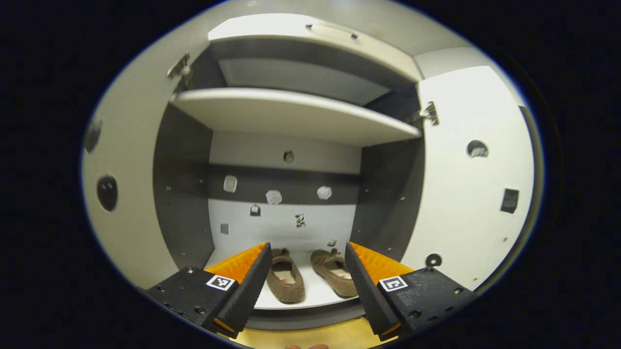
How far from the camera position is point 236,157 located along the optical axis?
395 millimetres

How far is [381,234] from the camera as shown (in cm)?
36.8

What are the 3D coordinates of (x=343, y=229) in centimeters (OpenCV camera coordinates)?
(11.1, 21.1, 50.6)

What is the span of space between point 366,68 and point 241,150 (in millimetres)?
397

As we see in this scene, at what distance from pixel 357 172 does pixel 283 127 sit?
29.9 cm

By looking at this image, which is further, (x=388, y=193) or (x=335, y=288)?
(x=388, y=193)

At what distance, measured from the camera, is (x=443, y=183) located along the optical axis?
213 mm

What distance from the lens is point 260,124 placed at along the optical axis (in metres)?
0.304

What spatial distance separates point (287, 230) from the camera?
45.5cm

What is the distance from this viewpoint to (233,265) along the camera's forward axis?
0.091m

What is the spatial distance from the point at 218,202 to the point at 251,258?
35.4 cm

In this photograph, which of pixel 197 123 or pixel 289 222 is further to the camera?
pixel 289 222

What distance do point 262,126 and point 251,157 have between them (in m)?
0.127

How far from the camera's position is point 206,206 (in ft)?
1.227

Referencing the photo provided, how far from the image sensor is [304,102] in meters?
0.181

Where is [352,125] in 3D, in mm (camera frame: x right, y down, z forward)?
(75, -107, 263)

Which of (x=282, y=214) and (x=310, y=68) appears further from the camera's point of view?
(x=282, y=214)

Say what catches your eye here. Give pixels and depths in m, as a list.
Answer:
- shoe cabinet [291, 116]: 0.243 m
